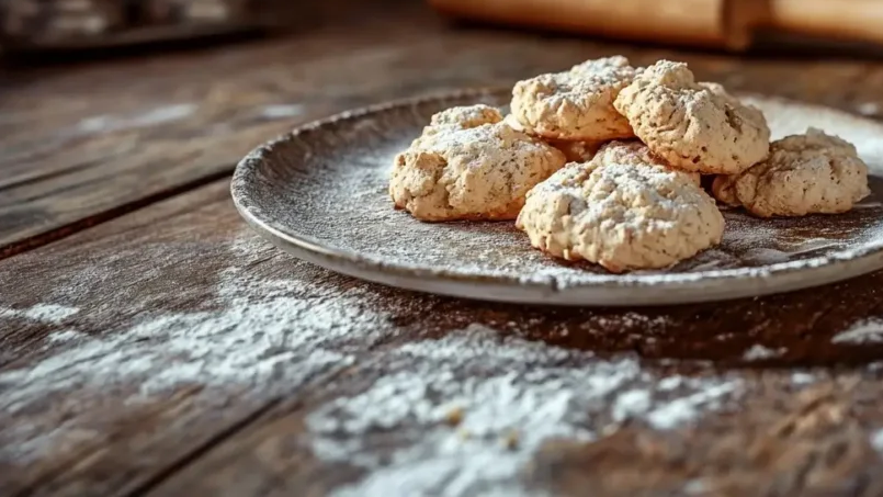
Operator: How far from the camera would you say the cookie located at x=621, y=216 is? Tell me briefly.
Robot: The z-distance from the camera to the cookie located at x=621, y=216 is 584 mm.
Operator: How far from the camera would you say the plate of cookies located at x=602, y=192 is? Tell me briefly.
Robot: The z-distance from the camera to the plate of cookies located at x=602, y=192 is 594 mm.
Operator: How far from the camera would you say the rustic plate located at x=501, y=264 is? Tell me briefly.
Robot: The z-distance from the camera to the rustic plate located at x=501, y=264 is 596 mm.
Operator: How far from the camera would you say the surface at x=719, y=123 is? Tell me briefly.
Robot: The z-distance from the camera to the surface at x=719, y=123 is 621 mm.
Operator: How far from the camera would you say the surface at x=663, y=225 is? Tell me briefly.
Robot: The z-distance from the camera to the surface at x=663, y=225 is 580 mm.
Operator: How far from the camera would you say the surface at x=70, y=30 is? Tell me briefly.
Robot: The z-distance from the camera to the surface at x=70, y=30 is 991 mm.
